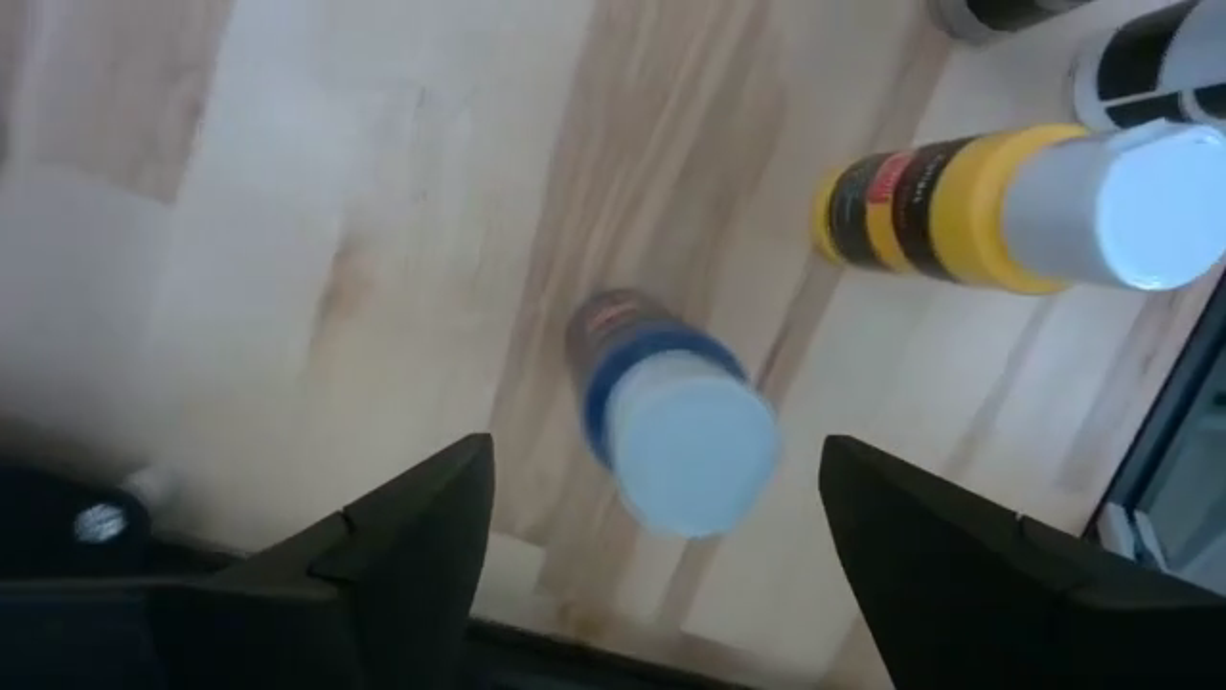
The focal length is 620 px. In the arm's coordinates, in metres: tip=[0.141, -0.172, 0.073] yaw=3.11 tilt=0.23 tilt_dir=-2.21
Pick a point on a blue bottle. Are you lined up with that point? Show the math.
Blue bottle: at (673, 422)
Where the gripper would land: (674, 460)
Offset right in the image ≈ -0.002 m
Offset up in the image ≈ 0.011 m
Image right, in the arm's axes = (cos(yaw), sin(yaw)) = (cos(3.11), sin(3.11)) = (-1.000, 0.032)
Image up, in the arm's axes = (-sin(yaw), cos(yaw)) = (-0.032, -1.000)
Move = offset right * image right + offset up * image up = -0.002 * (-1.000, 0.032) + 0.011 * (-0.032, -1.000) = (0.002, -0.011) m
New position = tip + move = (0.141, -0.172) + (0.002, -0.011) = (0.143, -0.183) m
Length of the move = sqrt(0.002^2 + (-0.011)^2) = 0.011 m
Lined up (within 0.02 m)? 0.011 < 0.02, so yes
